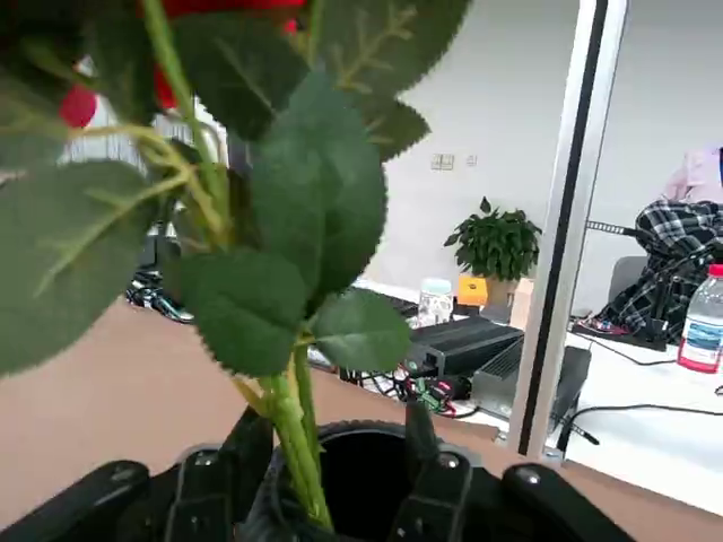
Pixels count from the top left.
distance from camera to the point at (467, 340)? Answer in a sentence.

The point at (467, 340) sits about 764 millimetres away.

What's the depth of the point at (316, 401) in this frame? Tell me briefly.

Estimated at 605 millimetres.

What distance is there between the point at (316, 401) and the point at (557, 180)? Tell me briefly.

Estimated: 409 millimetres.

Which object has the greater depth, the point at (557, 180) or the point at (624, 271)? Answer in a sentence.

I'd go with the point at (624, 271).

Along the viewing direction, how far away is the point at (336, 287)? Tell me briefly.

112 millimetres from the camera.

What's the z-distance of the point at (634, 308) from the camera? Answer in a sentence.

The depth is 1475 millimetres.

